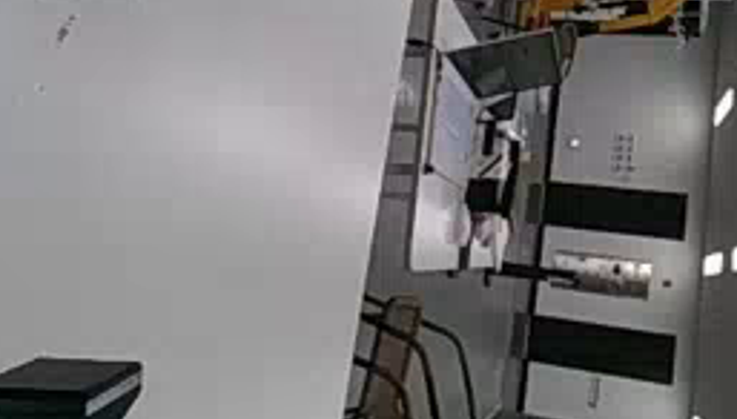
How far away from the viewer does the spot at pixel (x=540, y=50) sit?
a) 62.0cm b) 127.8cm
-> b
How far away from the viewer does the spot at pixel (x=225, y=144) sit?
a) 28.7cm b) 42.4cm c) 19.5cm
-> b
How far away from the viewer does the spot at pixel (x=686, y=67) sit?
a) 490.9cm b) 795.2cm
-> b
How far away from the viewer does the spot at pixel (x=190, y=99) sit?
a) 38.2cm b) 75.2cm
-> a
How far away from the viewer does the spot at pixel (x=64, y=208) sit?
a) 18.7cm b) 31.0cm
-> b
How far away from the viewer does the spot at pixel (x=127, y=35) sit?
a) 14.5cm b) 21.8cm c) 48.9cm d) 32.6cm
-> d
